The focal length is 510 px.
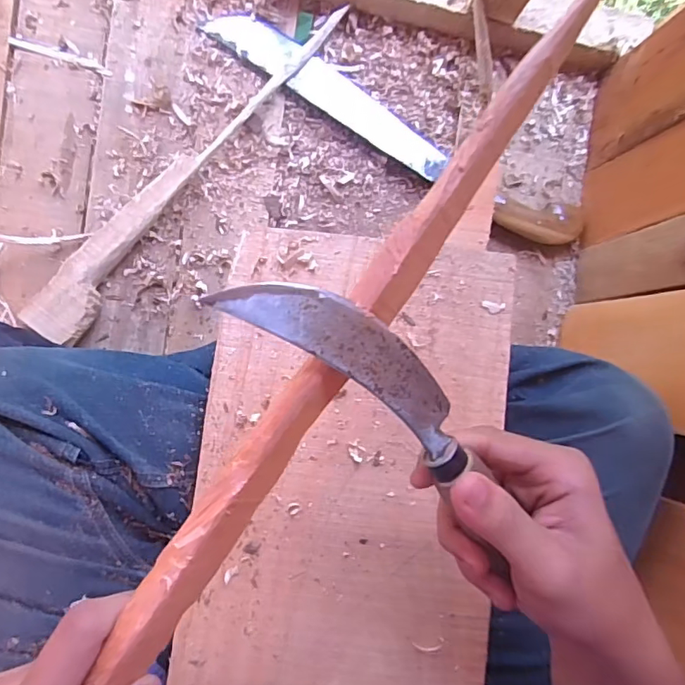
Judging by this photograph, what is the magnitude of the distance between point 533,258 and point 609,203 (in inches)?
3.44

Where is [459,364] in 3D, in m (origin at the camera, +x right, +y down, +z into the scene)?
(0.080, 0.016, 0.353)

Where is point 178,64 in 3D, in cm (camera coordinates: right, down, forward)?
(-16.3, -27.4, 51.2)

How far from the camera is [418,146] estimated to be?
21.48 inches

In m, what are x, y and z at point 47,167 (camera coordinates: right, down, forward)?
(-0.288, -0.169, 0.492)

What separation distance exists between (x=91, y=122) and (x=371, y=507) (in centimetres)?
45.0

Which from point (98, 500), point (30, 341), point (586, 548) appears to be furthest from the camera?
point (30, 341)

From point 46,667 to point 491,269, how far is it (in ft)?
1.088

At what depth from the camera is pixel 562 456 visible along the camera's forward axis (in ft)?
0.744

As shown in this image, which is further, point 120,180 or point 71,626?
point 120,180

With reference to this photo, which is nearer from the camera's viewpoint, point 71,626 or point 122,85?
point 71,626

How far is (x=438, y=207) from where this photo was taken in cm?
18.2

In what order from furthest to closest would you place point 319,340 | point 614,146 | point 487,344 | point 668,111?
point 614,146 > point 668,111 > point 487,344 > point 319,340

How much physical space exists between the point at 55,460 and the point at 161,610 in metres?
0.147

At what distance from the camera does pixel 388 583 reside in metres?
0.326

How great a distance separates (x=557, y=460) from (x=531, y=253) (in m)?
0.393

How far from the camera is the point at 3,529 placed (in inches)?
11.07

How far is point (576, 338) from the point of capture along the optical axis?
0.540 m

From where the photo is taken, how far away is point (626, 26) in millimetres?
562

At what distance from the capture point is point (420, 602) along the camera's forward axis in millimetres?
325

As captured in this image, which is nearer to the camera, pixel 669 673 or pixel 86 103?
pixel 669 673

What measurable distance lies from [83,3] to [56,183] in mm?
173

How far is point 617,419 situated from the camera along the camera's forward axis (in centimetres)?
35.2
